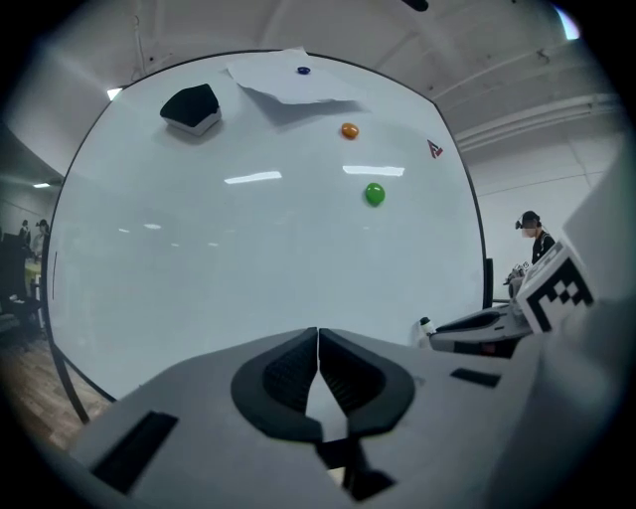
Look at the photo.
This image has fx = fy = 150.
Q: Which has the lower depth value, pixel <266, 357> or pixel <368, 302>?
A. pixel <368, 302>
B. pixel <266, 357>
A: B
Q: Report the depth value at pixel <363, 238>.
A. 13 inches
B. 4 inches
C. 7 inches
A: C
Q: Can you tell how far pixel <217, 153> is from the camera?
A. 6 inches
B. 12 inches
C. 3 inches
D. 22 inches
A: A
Q: Is pixel <375, 260> nearer than 5 inches to the camera or not?
A. No
B. Yes
A: A
Q: Under 4.8 inches from the camera, pixel <231, 180>?
A. No
B. Yes
A: A
Q: So how far is pixel <258, 177> from pixel <368, 302>?
A. 18 inches
B. 8 inches
A: B
Q: Tell me the distance from the viewpoint to pixel <258, 177>.
A. 7 inches
B. 12 inches
A: A
